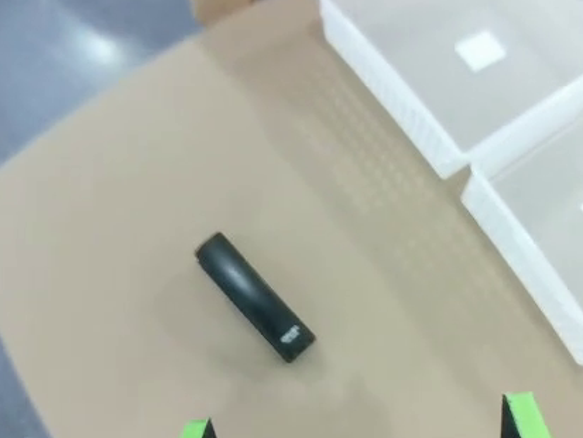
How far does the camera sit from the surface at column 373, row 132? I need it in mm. Around 479 millimeters.
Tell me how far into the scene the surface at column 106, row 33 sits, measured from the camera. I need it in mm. Maybe 1637 millimeters.
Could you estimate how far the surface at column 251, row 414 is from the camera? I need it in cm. Depth: 40.5 centimeters.
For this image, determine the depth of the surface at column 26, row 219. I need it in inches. 18.3 inches from the camera.
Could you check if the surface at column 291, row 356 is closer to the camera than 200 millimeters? Nope
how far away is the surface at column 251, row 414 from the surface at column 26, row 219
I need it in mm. That's roughly 289 millimeters.
